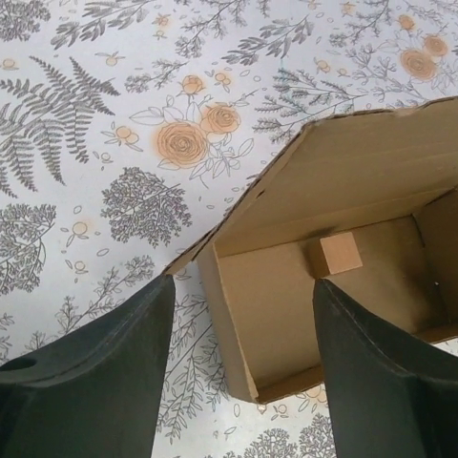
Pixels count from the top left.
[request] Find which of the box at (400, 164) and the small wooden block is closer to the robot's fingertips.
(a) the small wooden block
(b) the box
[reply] (b)
